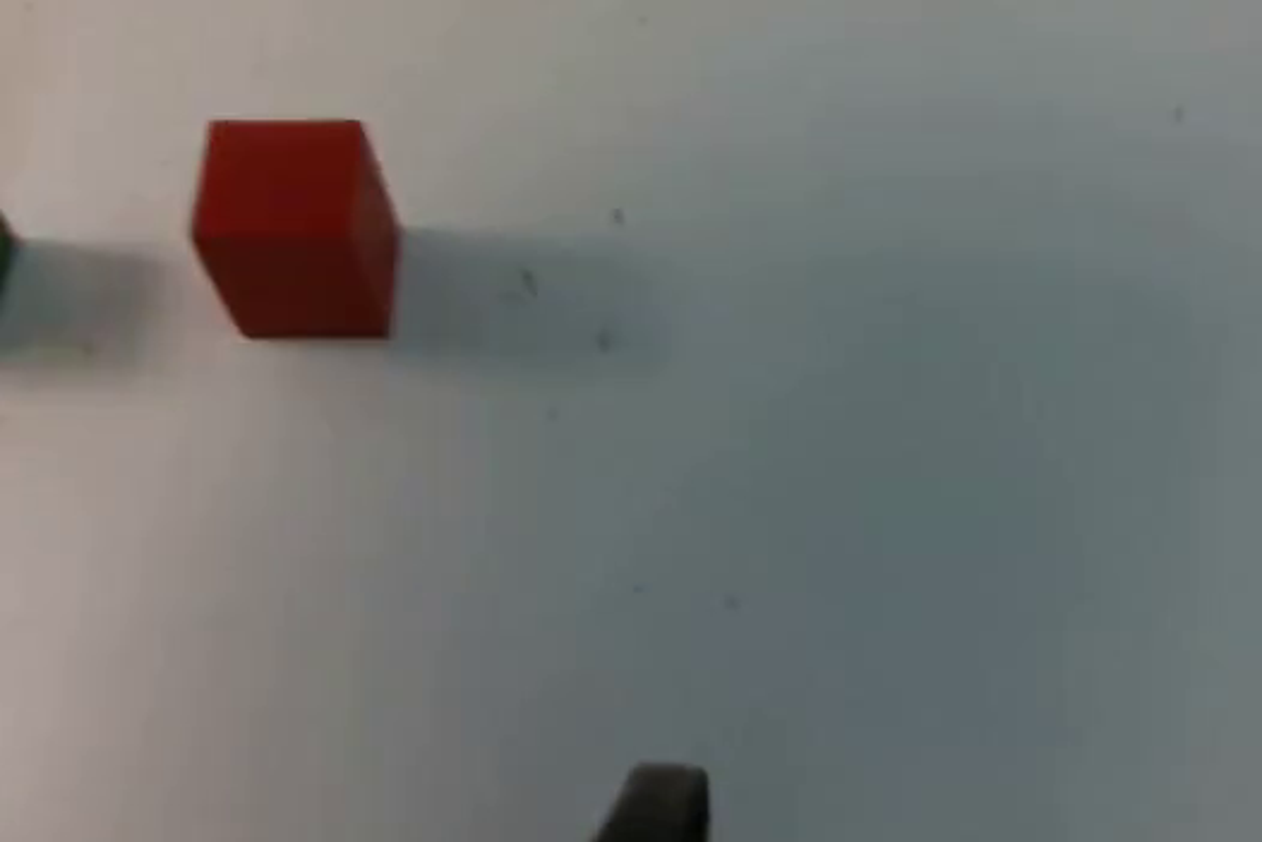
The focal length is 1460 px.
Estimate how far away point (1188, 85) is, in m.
0.554
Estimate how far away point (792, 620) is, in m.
0.437
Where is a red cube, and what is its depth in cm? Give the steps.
Location: (296, 224)
Endpoints: (295, 121), (295, 337)
Span in the image = 337 - 121 = 216 px
Real span ≈ 7.0 cm
Distance from the camera = focal length · real span / span in the image = 1460 · 7.0 / 216 = 47.3 cm
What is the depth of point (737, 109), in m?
0.548
